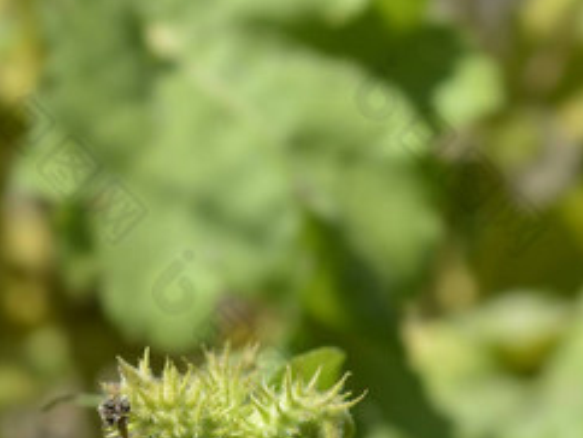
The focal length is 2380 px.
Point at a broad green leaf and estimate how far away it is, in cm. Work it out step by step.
Location: (234, 119)
Edge pixels: (46, 196), (451, 32)
Apparent size = √((451 − 46)² + (196 − 32)²) = 437 px
Real size ≈ 8.0 cm
Distance from the camera = focal length × real size / apparent size = 2380 × 8.0 / 437 = 43.6 cm
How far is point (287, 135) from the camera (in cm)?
43.1
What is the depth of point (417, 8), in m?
0.458
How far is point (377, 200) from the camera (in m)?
0.426
